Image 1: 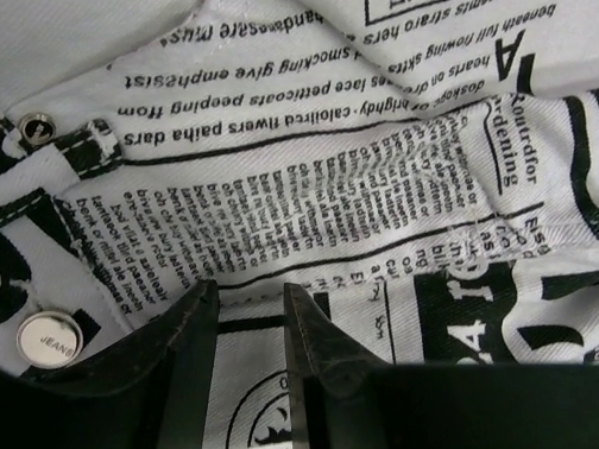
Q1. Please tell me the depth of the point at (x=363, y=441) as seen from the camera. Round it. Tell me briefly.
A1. Roughly 4 cm.

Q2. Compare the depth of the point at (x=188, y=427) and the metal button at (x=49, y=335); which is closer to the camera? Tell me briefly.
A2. The point at (x=188, y=427) is closer.

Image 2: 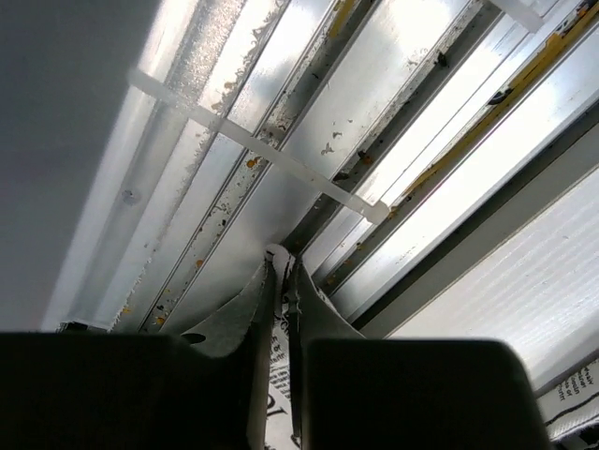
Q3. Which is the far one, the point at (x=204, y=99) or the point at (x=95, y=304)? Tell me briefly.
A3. The point at (x=95, y=304) is deeper.

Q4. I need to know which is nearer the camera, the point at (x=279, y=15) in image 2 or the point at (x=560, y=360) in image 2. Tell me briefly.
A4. Looks like the point at (x=279, y=15) in image 2.

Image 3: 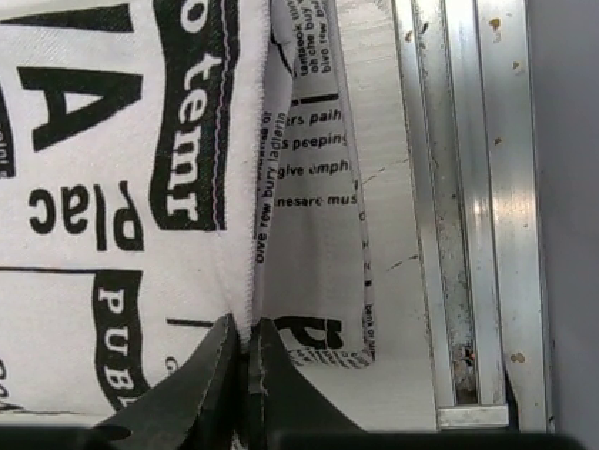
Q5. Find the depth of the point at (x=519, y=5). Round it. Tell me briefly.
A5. That's 20 cm.

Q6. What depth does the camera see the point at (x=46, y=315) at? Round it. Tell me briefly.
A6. Maybe 20 cm.

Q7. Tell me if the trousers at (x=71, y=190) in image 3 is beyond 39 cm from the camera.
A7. No

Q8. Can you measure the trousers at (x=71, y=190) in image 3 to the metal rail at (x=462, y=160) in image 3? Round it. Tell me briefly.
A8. ~14 cm

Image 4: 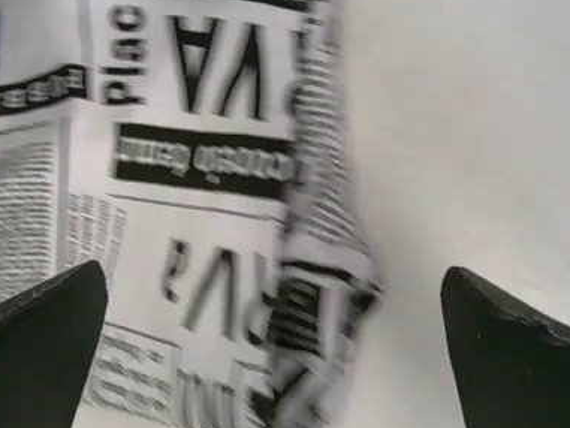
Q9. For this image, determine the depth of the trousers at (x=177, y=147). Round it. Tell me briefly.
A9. Somewhere near 32 cm.

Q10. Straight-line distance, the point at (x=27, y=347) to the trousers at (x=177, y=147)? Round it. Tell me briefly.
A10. I get 22 cm.

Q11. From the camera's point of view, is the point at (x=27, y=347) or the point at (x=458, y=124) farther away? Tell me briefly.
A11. The point at (x=458, y=124), by depth.

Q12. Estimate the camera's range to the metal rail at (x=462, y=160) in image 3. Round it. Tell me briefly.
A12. Estimated at 20 cm.

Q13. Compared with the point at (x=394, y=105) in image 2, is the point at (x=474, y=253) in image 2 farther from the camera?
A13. Yes

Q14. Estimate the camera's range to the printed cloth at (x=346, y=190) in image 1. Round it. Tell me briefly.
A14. Its depth is about 15 cm.

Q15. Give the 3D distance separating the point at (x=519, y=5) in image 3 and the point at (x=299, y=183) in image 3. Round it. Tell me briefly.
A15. My estimate is 10 cm.

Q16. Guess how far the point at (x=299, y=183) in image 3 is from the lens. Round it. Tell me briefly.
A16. Looks like 18 cm.

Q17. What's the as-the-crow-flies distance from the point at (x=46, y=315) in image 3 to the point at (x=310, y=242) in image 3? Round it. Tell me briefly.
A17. I get 10 cm.

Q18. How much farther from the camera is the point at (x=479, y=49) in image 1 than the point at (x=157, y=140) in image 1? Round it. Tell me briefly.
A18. The point at (x=479, y=49) in image 1 sits 2 cm further back.

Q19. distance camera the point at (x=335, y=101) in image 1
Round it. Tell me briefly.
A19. 14 cm.

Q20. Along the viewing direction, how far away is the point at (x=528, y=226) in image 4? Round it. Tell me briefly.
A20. Roughly 29 cm.

